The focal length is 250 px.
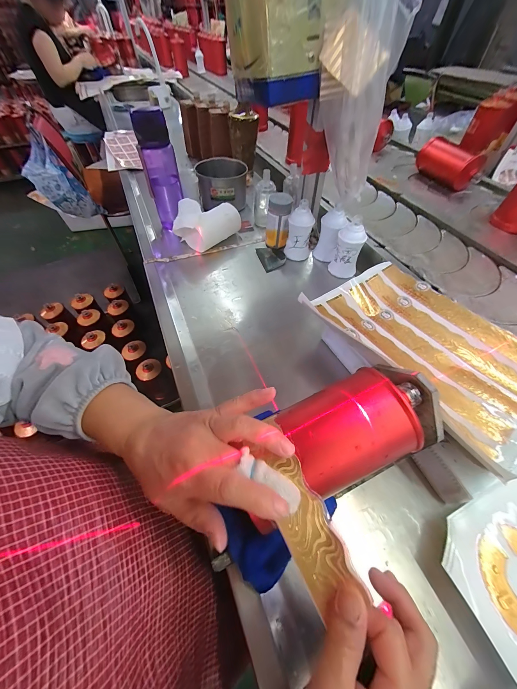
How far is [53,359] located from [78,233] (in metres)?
2.11

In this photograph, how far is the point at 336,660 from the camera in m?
0.16

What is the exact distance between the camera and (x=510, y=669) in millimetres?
209

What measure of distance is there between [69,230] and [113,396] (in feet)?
7.17

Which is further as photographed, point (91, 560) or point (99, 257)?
point (99, 257)

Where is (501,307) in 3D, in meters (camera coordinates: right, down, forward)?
(0.449, -0.069, 0.464)

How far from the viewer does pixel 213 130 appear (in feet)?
2.73

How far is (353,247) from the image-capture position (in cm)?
50.0

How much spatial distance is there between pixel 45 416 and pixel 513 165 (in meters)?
1.26

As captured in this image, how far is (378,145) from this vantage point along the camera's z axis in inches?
34.85

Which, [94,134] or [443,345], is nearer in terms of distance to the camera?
[443,345]

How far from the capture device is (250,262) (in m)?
0.59

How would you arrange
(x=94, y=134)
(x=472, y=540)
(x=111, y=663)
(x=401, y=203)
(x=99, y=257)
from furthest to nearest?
(x=94, y=134)
(x=99, y=257)
(x=401, y=203)
(x=472, y=540)
(x=111, y=663)

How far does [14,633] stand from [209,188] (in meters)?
0.75

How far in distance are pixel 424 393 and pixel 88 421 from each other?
1.067 ft

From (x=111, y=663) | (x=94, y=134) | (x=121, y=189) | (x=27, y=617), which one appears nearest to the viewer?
(x=27, y=617)

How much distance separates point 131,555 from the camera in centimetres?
20.9

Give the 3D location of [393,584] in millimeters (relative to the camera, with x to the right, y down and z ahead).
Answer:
(106, 190, 198)

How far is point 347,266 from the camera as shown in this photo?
1.765 feet

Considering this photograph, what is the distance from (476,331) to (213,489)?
1.453 feet

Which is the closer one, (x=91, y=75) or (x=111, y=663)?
(x=111, y=663)

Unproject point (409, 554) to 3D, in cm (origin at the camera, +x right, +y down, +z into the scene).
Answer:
(16.2, 22.6, 27.0)

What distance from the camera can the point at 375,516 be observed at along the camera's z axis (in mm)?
289
